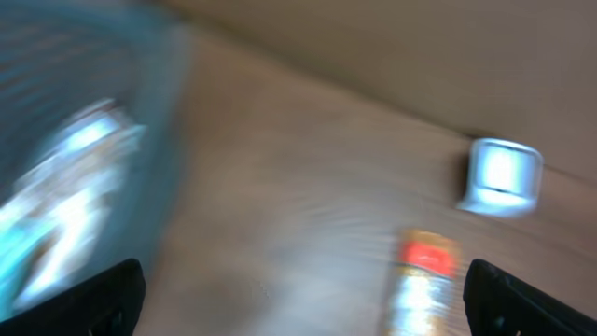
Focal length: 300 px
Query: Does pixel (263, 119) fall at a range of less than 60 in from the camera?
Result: Yes
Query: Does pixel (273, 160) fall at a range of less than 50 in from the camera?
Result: Yes
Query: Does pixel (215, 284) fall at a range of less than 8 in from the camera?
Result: No
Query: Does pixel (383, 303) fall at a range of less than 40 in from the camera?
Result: Yes
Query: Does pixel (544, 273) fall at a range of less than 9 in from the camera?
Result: No
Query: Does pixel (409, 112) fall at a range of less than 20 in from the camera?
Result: No
